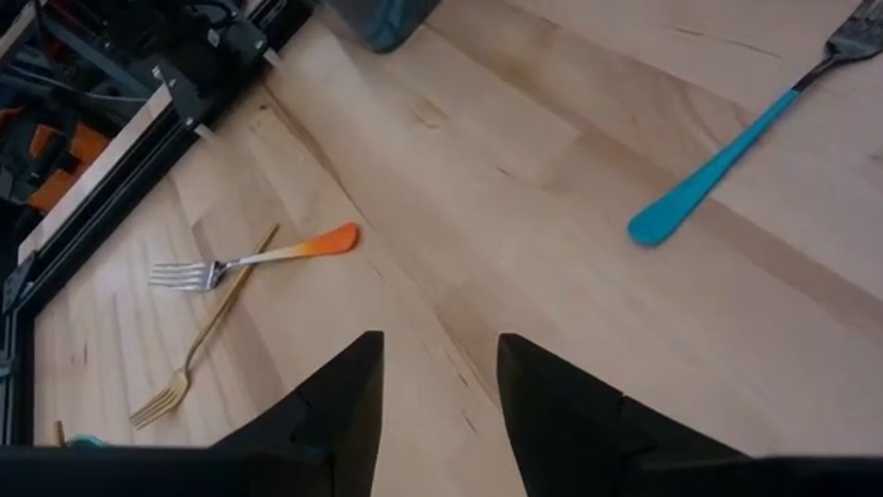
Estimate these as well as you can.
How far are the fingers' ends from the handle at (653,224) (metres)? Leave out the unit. 0.173
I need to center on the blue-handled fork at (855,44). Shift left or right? right
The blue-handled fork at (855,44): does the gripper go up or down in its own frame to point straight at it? up
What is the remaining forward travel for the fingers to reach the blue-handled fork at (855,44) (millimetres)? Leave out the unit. 147
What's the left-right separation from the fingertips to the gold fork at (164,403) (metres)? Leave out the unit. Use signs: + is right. -0.198
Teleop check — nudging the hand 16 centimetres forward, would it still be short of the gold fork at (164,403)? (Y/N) Y
